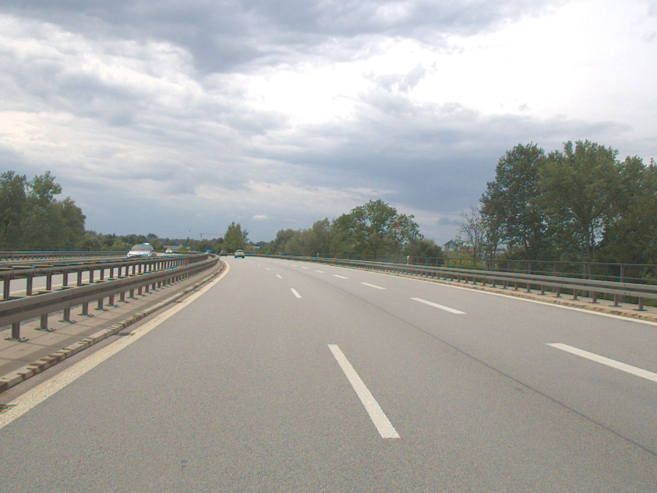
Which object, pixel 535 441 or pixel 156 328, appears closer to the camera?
pixel 535 441

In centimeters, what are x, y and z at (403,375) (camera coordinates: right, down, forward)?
(93, 153, 906)

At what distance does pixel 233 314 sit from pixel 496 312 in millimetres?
6591

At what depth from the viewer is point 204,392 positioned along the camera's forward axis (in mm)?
7797

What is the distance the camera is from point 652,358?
1078cm

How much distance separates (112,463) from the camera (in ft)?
16.8

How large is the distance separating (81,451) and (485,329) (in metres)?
10.4

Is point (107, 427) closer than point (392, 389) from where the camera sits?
Yes

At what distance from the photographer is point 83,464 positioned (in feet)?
17.0

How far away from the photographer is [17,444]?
567cm

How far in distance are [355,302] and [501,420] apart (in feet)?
50.3

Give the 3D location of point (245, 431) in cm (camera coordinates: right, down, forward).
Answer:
(-70, 149, 613)

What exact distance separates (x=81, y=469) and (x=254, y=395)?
277 cm

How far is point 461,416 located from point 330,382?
200 cm

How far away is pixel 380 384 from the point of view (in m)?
8.40

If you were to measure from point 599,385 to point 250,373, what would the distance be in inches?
164

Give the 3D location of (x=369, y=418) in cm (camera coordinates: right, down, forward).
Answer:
(38, 153, 679)

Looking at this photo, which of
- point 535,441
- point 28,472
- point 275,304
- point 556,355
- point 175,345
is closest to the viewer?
point 28,472

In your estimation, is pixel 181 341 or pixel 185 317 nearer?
pixel 181 341

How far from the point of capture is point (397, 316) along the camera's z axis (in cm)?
1745

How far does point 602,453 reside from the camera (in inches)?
222

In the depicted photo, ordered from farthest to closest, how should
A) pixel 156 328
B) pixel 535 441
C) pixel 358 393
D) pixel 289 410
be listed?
pixel 156 328
pixel 358 393
pixel 289 410
pixel 535 441

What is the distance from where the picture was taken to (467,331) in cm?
1414
